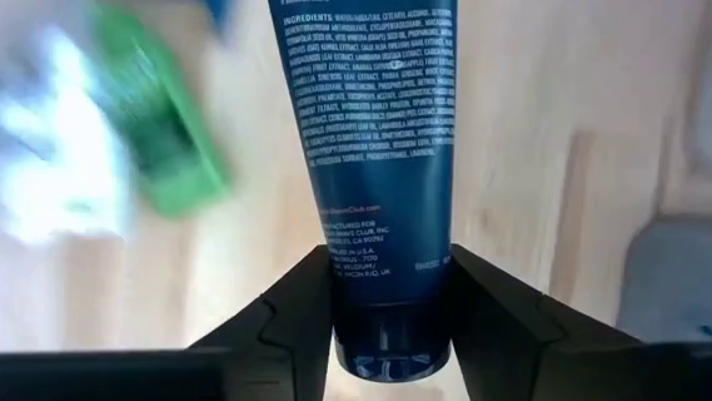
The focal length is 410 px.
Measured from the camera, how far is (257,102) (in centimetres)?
19.6

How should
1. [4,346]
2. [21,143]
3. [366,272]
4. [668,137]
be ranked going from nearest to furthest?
1. [366,272]
2. [21,143]
3. [668,137]
4. [4,346]

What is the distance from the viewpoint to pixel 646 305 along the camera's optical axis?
0.19 metres

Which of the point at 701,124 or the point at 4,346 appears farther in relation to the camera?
the point at 4,346

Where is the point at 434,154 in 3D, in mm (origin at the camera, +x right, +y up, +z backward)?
(15, 9, -79)

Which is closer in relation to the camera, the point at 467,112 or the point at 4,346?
the point at 467,112

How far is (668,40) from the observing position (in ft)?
0.60

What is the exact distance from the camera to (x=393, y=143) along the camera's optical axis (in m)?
0.08

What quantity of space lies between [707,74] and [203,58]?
233 millimetres

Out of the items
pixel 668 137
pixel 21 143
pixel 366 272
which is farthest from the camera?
pixel 668 137

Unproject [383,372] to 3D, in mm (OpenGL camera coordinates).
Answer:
(6, -37, -87)

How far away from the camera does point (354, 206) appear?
0.265 ft

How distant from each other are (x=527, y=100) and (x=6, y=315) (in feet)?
0.94

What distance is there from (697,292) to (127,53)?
28.2cm

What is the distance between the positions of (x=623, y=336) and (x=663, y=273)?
168 millimetres

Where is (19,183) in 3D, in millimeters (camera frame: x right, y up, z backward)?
(-140, 7, -168)

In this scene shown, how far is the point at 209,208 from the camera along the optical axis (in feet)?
0.66

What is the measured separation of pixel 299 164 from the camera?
19.8 centimetres

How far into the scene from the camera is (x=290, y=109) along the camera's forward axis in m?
0.20

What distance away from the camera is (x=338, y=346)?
0.09 m

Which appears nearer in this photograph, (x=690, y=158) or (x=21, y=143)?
(x=21, y=143)

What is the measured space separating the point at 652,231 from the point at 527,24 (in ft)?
0.37

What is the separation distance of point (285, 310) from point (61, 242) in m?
0.20
